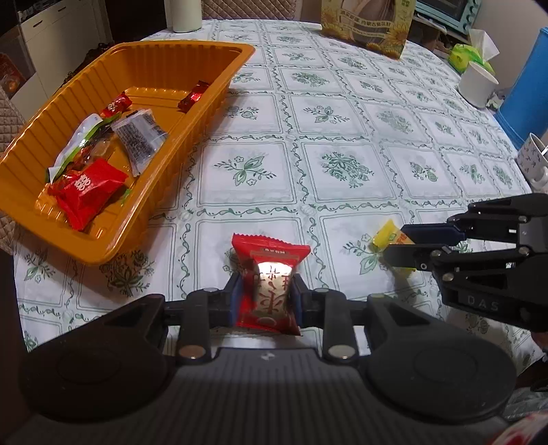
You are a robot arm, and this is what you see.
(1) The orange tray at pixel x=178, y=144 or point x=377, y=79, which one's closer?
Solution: The orange tray at pixel x=178, y=144
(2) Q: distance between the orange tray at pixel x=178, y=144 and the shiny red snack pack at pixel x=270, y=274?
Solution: 10.0 cm
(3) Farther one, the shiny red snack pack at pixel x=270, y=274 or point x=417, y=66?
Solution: Point x=417, y=66
